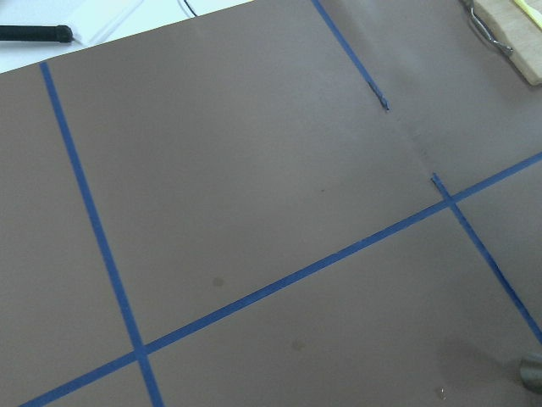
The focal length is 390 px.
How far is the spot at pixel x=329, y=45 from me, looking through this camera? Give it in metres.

Roughly 0.579 m.

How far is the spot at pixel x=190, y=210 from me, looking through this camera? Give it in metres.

Roughly 0.466 m.

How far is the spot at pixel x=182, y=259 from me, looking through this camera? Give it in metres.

Roughly 0.445 m.

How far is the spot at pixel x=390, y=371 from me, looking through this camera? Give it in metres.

Roughly 0.419 m.

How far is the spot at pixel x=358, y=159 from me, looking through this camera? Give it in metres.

Roughly 0.512 m.

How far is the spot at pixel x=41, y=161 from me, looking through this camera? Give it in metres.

Roughly 0.472 m.

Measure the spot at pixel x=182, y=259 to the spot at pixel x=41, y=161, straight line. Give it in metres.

Roughly 0.211 m.

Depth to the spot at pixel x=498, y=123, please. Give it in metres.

Roughly 0.554 m.

